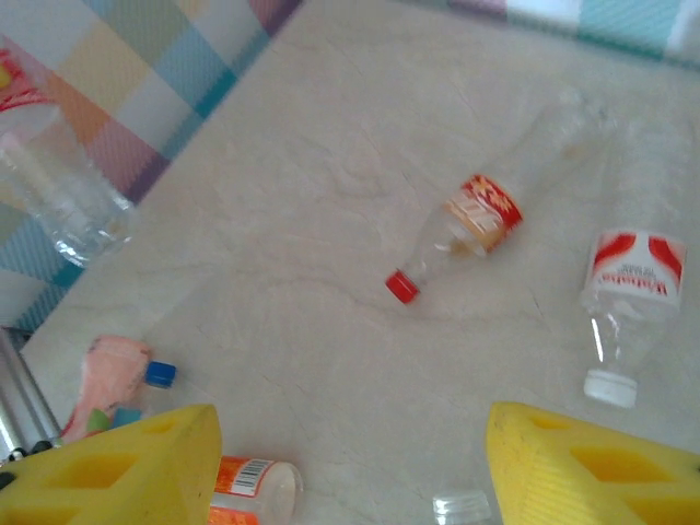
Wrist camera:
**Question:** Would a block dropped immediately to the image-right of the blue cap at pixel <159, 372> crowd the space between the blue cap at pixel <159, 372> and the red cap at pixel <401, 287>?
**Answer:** yes

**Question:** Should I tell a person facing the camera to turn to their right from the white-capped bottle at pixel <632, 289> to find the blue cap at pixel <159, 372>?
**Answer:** yes

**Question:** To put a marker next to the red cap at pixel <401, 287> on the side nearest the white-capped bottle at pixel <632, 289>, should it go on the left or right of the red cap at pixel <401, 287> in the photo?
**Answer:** right

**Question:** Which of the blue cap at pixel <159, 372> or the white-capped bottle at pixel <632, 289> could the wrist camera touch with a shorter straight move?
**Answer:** the white-capped bottle

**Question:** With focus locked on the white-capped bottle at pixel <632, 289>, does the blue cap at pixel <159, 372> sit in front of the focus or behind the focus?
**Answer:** behind the focus

